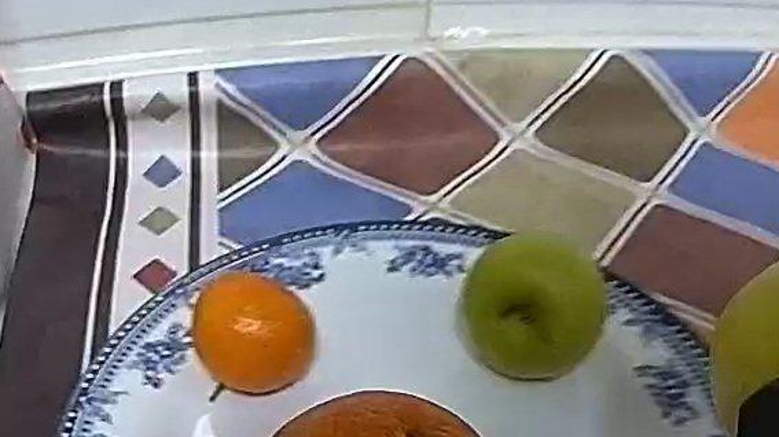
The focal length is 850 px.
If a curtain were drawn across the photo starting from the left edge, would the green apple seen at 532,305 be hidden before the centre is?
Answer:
no
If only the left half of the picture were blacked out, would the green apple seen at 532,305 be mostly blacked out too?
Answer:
no
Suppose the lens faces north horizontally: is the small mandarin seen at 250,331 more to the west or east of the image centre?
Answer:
west
